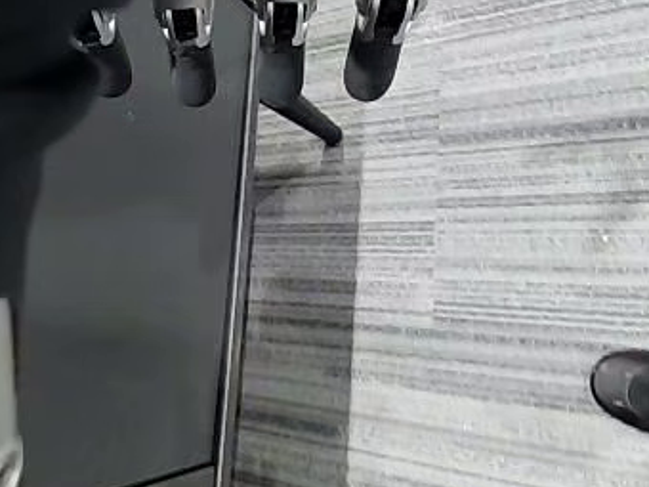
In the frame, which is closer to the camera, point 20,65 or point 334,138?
point 20,65

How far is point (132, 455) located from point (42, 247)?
0.145 metres

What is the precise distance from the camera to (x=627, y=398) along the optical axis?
1.768ft

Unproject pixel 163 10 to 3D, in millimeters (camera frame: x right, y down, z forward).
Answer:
(-40, -58, 145)

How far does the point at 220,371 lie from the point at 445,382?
0.264 metres

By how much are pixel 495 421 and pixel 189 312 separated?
332 millimetres

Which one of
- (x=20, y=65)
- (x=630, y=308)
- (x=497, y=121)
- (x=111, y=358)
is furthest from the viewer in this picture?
(x=497, y=121)

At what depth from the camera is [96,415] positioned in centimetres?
33.2

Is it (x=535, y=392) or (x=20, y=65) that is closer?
(x=20, y=65)

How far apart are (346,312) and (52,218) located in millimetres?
411

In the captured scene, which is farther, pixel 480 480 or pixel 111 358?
pixel 480 480

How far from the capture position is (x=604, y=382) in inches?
21.81

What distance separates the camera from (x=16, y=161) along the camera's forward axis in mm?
64

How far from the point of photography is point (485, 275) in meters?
0.619

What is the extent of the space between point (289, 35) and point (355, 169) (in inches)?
20.64

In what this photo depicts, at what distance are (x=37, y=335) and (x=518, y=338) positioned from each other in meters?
0.447

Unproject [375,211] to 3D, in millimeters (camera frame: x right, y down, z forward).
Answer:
(54, -37, 676)

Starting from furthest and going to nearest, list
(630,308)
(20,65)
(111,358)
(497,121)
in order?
(497,121) → (630,308) → (111,358) → (20,65)

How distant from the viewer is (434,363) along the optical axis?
624 mm

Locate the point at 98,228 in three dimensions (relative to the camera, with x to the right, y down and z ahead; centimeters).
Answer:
(-13.1, -0.9, 33.4)

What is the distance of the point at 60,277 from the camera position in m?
0.309

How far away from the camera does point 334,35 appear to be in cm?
73.2

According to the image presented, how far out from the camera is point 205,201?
42.6cm
